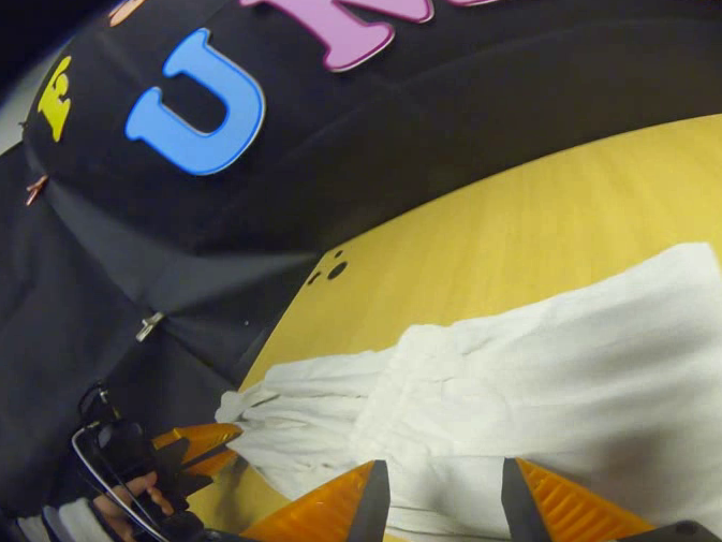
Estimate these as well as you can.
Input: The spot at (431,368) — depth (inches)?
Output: 11 inches
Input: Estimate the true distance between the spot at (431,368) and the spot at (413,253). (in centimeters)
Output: 30 centimeters
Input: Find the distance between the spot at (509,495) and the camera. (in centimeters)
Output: 10 centimeters
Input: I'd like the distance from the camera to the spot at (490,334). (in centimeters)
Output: 25 centimeters
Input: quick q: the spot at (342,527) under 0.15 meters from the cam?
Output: Yes
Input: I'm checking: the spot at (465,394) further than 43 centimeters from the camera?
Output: No
